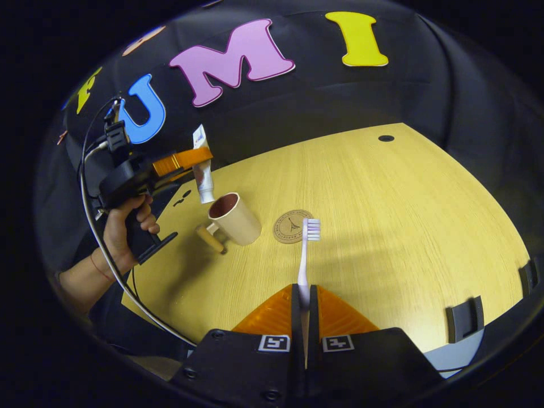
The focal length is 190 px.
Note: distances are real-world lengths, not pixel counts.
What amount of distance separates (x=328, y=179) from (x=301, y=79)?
0.39 meters

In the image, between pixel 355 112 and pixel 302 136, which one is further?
pixel 302 136

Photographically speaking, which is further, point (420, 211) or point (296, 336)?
point (420, 211)

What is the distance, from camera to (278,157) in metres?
0.63

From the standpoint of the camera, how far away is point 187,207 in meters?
0.68

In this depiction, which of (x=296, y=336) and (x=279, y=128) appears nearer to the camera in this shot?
(x=296, y=336)

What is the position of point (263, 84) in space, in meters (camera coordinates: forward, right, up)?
(0.463, -0.043, 0.431)

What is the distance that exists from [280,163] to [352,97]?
1.203 ft

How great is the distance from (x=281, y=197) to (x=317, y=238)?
11.68 inches

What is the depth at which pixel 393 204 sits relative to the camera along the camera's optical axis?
281 millimetres

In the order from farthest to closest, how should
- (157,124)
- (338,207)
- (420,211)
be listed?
(157,124)
(338,207)
(420,211)

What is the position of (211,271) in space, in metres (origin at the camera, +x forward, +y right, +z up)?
(0.364, -0.138, -0.166)

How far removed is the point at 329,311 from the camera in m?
0.09

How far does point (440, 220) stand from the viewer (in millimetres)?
205

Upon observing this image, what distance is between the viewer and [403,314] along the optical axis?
0.14 meters

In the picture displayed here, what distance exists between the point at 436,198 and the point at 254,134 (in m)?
0.61

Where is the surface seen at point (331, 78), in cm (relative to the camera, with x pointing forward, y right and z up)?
(42.5, 16.6, 45.6)

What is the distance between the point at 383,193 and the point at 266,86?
1.636 feet

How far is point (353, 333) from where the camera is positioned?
6.5cm

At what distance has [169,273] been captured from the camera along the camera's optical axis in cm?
43.0

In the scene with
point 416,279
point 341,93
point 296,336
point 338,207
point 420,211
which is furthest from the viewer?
point 341,93

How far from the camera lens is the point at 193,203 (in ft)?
2.20

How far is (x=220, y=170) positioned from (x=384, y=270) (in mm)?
740
